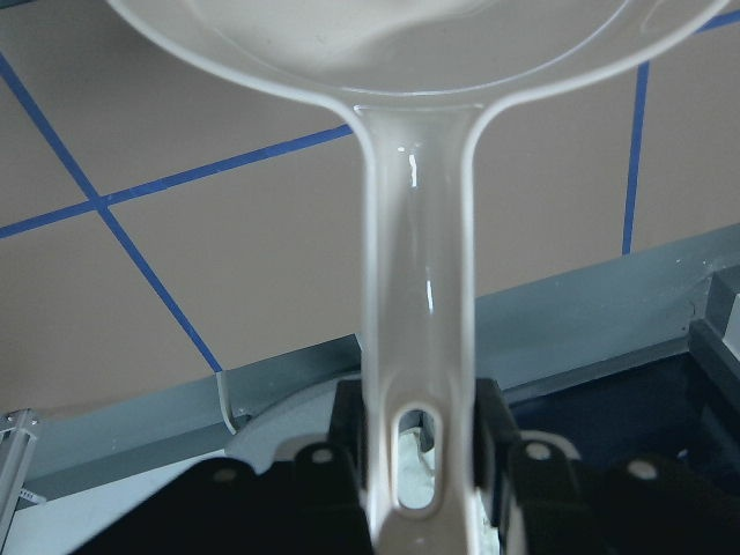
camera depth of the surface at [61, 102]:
0.397 metres
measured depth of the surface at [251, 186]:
0.468 metres
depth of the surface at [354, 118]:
0.144 metres
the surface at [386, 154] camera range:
0.149 metres
